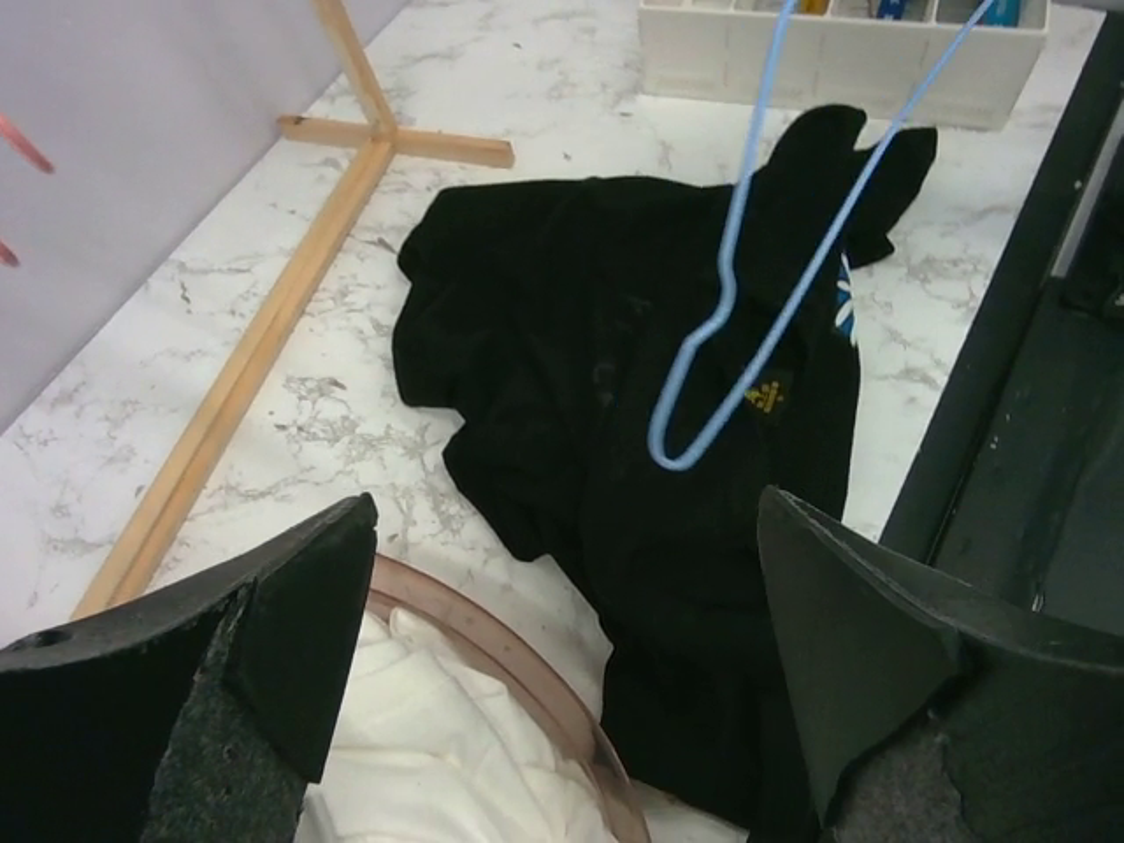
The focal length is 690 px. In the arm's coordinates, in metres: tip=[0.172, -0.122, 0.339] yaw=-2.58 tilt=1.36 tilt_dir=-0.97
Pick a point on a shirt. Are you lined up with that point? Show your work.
Shirt: at (562, 297)
Where the gripper would land if lowered vertically: (665, 675)
Gap right in the picture ≈ -0.066 m
Gap up in the picture ≈ 0.299 m
Picture right, in the arm's axes = (cos(yaw), sin(yaw)) = (cos(-2.58), sin(-2.58)) = (-0.846, -0.533)
Picture up, in the arm's axes = (-sin(yaw), cos(yaw)) = (0.533, -0.846)
Move = gap right · picture right + gap up · picture up = -0.066 · (-0.846, -0.533) + 0.299 · (0.533, -0.846) = (0.215, -0.218) m
New position = tip + move = (0.172, -0.122) + (0.215, -0.218) = (0.387, -0.340) m
Distance to move = √(0.215² + (-0.218)²) = 0.306 m
Lined up (within 0.02 m)? 0.306 ≥ 0.02, so no
